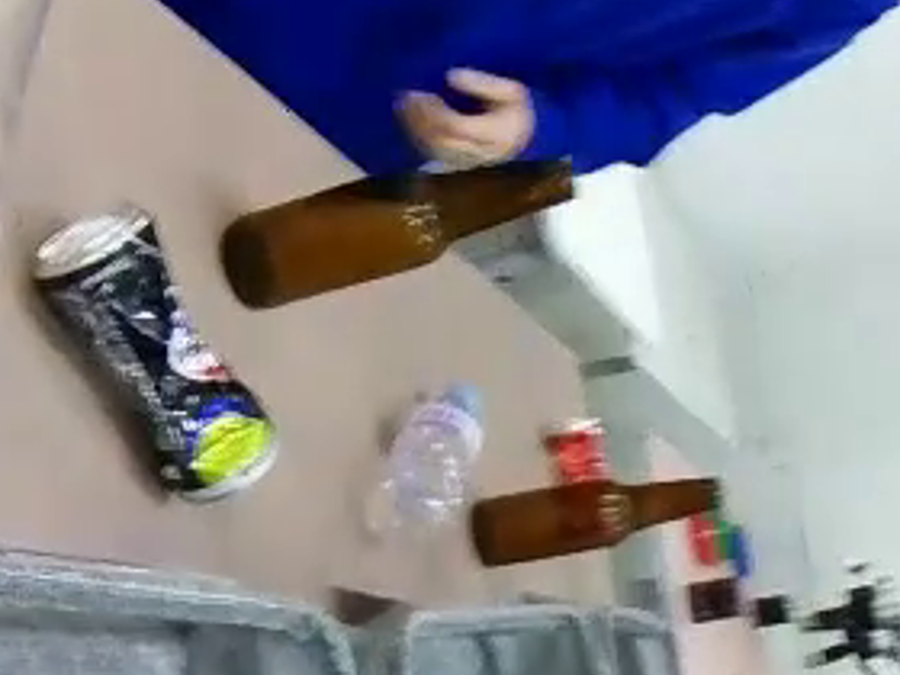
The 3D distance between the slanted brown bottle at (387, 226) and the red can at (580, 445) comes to 559mm.
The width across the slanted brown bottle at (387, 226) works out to 50mm.
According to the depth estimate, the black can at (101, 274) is 431mm from the camera.
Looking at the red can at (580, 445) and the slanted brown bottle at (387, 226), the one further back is the red can.
